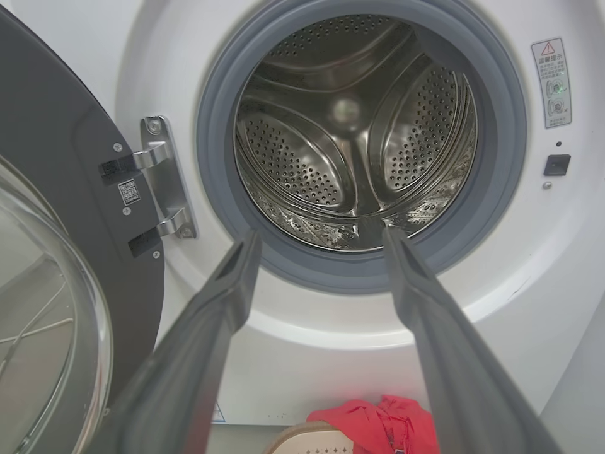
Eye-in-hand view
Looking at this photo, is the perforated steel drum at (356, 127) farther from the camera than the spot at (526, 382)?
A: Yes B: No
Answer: A
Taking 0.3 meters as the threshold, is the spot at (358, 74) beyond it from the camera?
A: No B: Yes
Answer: B
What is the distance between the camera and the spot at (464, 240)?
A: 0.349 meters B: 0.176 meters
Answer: A
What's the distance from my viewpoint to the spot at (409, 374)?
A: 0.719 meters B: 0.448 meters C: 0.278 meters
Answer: B
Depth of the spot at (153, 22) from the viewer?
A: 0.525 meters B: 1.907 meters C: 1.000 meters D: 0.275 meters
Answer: D
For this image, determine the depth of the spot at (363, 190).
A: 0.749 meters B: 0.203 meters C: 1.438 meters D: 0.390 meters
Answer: A
